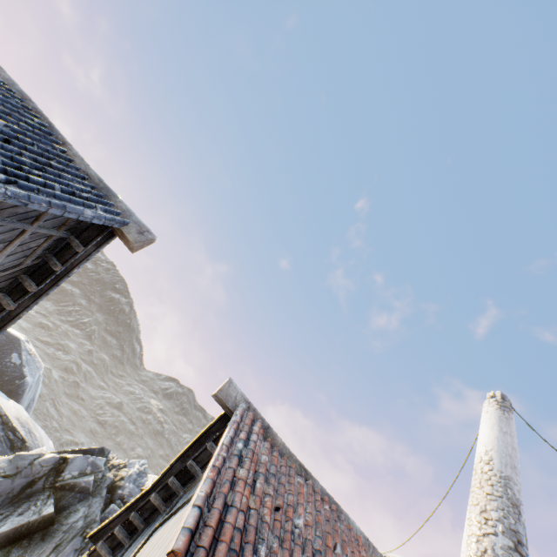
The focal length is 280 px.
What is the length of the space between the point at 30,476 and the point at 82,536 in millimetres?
2407

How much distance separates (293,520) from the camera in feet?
11.9

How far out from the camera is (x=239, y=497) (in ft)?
9.97

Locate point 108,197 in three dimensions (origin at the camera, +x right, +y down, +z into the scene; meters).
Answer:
(-2.66, -1.26, 4.36)

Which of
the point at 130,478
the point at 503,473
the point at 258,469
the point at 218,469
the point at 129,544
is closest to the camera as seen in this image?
the point at 218,469

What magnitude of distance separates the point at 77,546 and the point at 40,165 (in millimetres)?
9593

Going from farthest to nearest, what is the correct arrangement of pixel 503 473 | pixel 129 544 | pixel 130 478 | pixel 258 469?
pixel 130 478 → pixel 503 473 → pixel 129 544 → pixel 258 469

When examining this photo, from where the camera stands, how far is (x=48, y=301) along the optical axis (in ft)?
226

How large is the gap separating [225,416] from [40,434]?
19617mm

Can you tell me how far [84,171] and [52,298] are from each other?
3381 inches

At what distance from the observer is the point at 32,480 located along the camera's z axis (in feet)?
27.1

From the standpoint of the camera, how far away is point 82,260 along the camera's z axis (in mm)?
4352

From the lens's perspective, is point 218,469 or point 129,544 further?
point 129,544

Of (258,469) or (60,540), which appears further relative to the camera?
(60,540)

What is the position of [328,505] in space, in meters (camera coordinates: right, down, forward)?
(0.79, 3.59, 4.41)

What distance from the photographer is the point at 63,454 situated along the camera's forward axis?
29.9ft

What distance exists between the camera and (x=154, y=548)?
3.55m

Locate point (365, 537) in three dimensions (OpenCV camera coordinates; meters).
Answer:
(1.42, 4.23, 4.55)

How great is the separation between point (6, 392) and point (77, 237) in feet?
69.3

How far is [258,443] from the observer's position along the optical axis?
4184mm

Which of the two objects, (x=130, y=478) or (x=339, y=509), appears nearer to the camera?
(x=339, y=509)

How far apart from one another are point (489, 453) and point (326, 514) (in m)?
5.71

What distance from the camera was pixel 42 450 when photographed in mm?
9891
